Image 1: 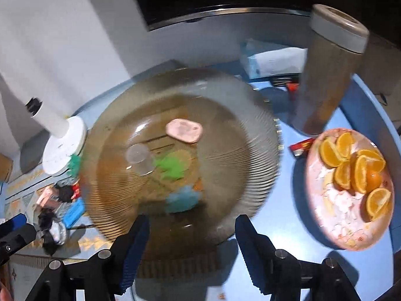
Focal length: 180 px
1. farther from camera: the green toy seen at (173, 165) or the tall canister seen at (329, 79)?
green toy
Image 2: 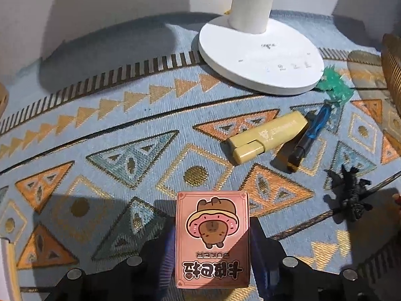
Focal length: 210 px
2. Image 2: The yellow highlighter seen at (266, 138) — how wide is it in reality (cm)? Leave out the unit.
2.3
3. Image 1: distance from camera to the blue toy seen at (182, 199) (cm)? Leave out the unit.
25.0
